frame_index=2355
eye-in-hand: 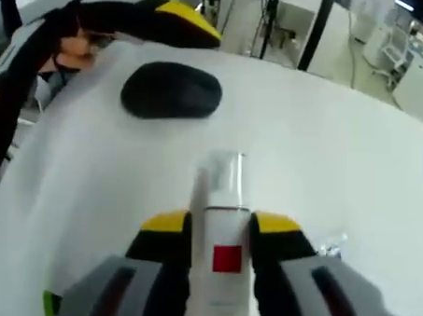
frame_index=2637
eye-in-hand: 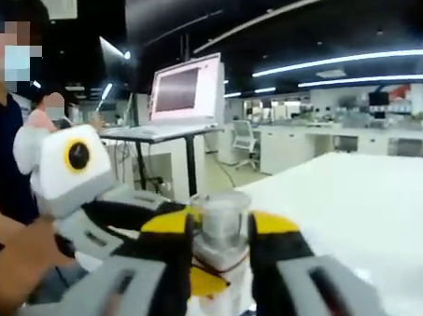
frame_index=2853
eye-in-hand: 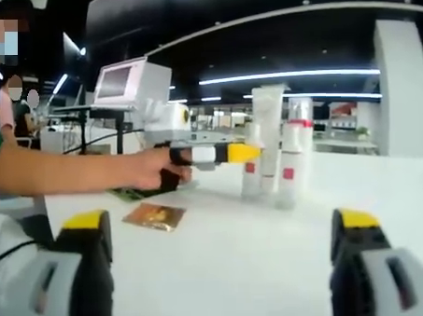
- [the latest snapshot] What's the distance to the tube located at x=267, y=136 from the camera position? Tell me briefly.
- Somewhere near 317 mm.
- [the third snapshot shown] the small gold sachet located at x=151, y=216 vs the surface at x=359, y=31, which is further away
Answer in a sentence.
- The surface at x=359, y=31, it's more distant.
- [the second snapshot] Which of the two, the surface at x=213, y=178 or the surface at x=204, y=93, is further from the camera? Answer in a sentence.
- It would be the surface at x=213, y=178.
